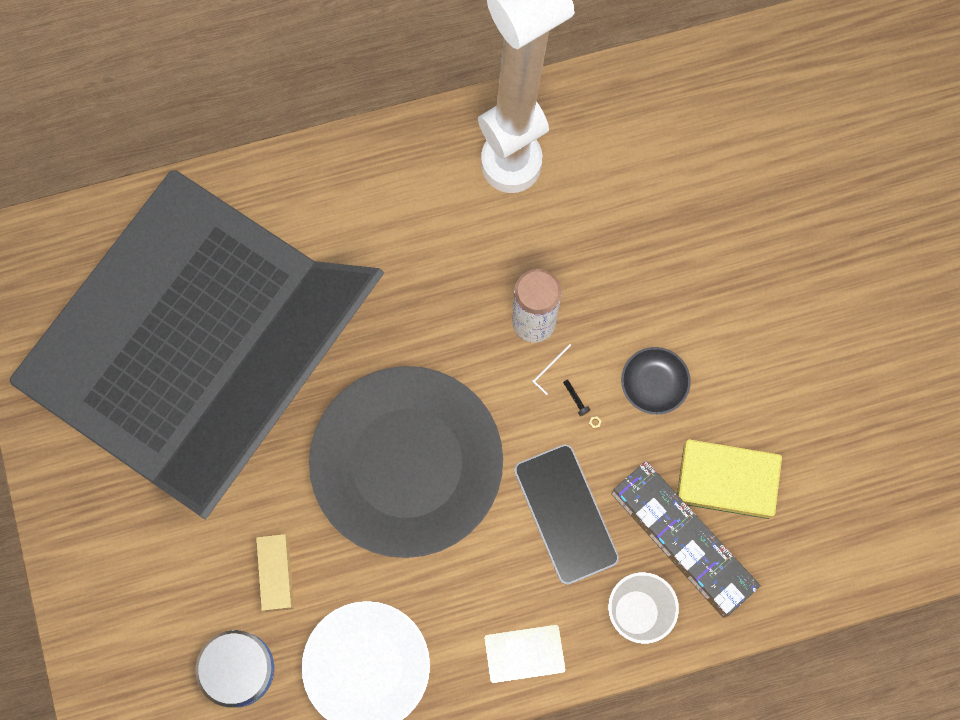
Seen from the camera, the phone at (566, 514) lies at a depth of 1.69 meters.
The distance between the lens and the cup at (643, 608) is 1.67 meters.
The depth of the laptop at (190, 341) is 1.74 meters.
In camera coordinates, the can at (536, 305) has a depth of 1.62 meters.
